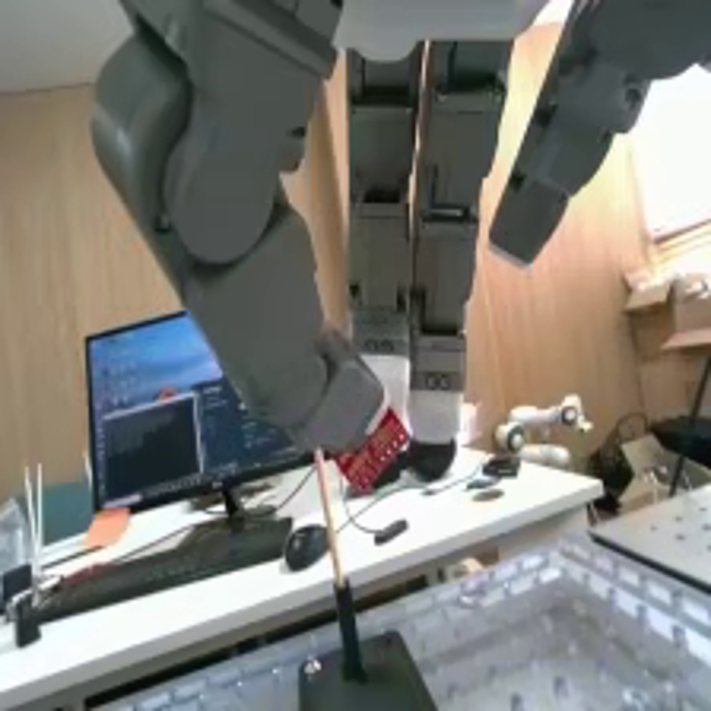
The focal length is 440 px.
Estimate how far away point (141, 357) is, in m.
0.997
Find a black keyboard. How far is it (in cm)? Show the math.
Pixel: (211, 550)
Endpoints: (50, 594), (289, 528)
Span in pixels = √((289 - 50)² + (594 - 528)²) = 248 px
Actual span ≈ 45.3 cm
Depth = focal length × actual span / span in pixels = 440 × 45.3 / 248 = 80.4 cm
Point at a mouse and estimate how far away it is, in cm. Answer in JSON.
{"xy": [306, 547], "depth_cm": 67.9}
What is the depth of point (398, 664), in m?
0.255
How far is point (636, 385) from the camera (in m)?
2.824
